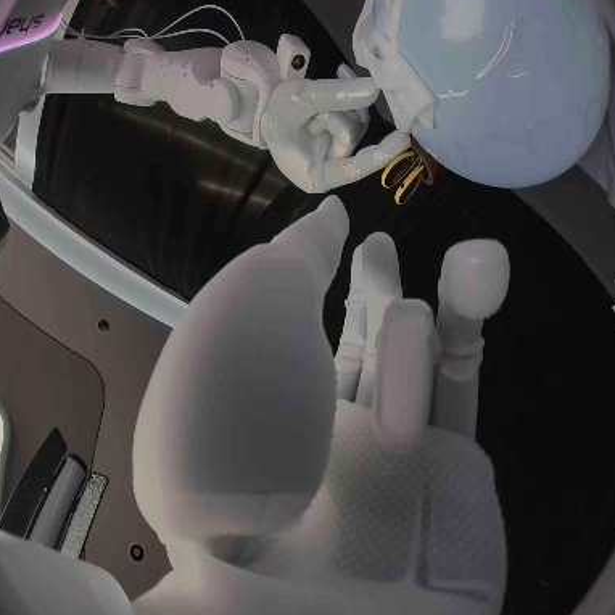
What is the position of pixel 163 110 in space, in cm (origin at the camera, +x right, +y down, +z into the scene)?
(-72.2, -78.4, 77.6)

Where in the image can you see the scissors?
[408, 176]

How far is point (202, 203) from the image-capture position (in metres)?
1.157

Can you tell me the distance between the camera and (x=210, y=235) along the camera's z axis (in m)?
1.306

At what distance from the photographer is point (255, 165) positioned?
1.083 metres

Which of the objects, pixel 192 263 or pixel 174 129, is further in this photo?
pixel 192 263

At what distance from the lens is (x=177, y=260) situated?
137.6cm

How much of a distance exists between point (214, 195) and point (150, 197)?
414 mm

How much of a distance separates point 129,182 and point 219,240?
656mm

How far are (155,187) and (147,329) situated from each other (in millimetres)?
746

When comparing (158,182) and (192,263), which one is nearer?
(158,182)

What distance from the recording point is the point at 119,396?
0.941m

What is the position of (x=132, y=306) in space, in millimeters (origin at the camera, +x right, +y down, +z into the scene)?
(-1193, 5, 1217)

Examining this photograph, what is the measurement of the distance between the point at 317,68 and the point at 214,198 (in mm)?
806

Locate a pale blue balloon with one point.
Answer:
[514, 53]

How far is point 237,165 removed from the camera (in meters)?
1.061

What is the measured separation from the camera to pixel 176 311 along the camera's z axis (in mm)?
1502

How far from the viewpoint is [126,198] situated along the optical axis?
1.006 m

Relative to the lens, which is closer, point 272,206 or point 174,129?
point 174,129
